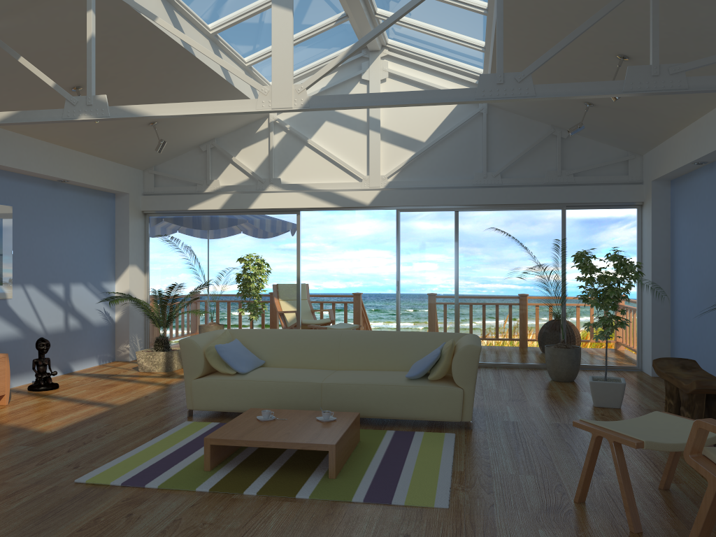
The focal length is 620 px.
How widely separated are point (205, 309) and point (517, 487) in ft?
18.9

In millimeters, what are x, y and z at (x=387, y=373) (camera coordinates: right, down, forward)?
(236, 855, 5040)

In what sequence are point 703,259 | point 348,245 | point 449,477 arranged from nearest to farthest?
1. point 449,477
2. point 703,259
3. point 348,245

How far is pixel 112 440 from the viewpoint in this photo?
4373 mm

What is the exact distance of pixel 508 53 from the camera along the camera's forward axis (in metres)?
5.71

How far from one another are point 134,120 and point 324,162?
2.38m

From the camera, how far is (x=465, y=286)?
7710 millimetres

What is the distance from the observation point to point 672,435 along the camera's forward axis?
306 centimetres

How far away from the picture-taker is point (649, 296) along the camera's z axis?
23.1ft

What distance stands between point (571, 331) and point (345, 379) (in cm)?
380

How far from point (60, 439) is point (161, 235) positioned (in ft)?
14.6

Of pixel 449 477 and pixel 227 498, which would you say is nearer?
pixel 227 498

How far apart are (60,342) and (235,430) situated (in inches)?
164

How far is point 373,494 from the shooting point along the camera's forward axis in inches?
130

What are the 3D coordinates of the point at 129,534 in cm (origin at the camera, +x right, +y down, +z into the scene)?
(-105, 122, 284)

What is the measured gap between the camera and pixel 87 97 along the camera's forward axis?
4.24 meters

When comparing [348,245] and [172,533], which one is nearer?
[172,533]

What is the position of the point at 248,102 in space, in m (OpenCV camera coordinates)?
(-0.71, -1.08, 4.04)

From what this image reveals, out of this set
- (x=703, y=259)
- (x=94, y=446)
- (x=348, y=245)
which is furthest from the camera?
(x=348, y=245)

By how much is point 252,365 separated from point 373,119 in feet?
13.0

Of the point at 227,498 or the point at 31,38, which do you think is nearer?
the point at 227,498

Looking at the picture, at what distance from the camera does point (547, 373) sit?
23.5ft

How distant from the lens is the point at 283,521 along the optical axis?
2975 mm
